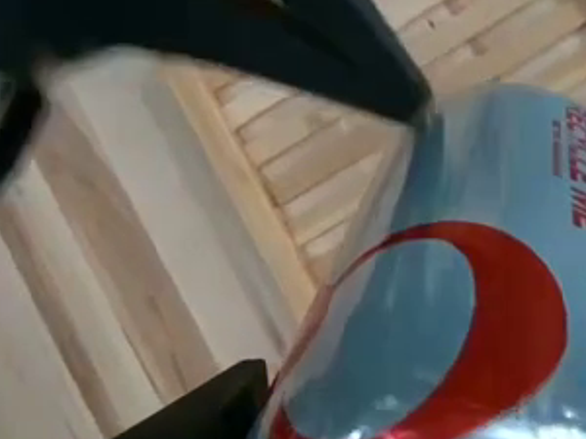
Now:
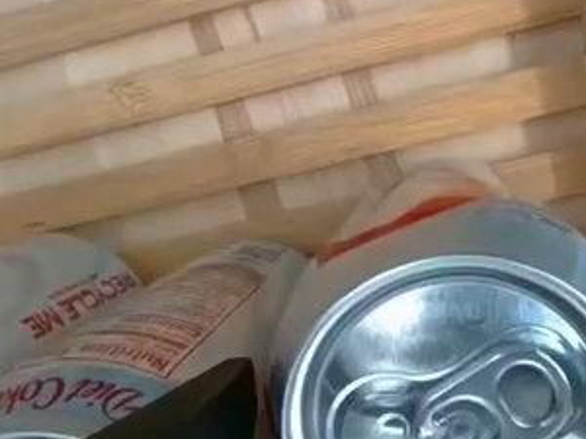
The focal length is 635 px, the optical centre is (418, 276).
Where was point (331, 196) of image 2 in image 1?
hidden
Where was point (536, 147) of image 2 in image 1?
out of view
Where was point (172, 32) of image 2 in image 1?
hidden
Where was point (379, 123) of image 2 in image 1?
out of view
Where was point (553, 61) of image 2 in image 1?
out of view
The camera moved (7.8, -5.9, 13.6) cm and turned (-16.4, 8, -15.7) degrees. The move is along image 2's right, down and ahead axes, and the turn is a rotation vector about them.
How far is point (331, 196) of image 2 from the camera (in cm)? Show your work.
Match in image 1: hidden, so can't triangulate
Depth ~ 21.0 cm
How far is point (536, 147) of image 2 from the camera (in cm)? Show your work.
Match in image 1: out of view, so can't triangulate
Depth ~ 20.4 cm
